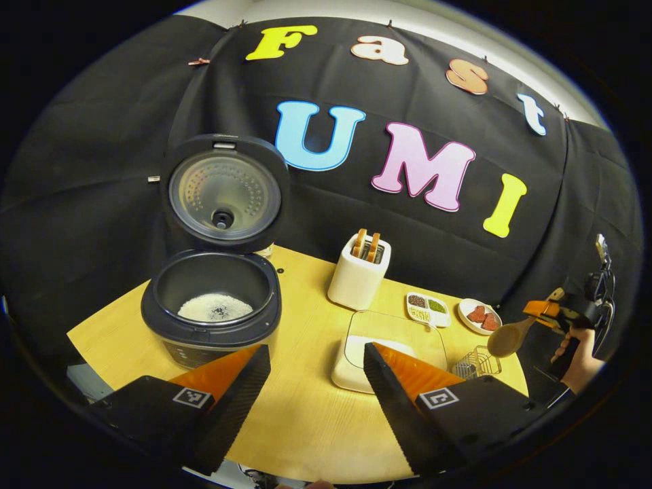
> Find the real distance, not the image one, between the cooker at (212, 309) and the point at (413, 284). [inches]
30.4in
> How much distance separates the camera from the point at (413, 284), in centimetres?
85.9cm
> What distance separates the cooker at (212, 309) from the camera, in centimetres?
37.9cm
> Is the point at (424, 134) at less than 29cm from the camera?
no
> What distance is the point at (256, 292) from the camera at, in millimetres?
395mm
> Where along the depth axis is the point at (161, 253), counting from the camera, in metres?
0.859m
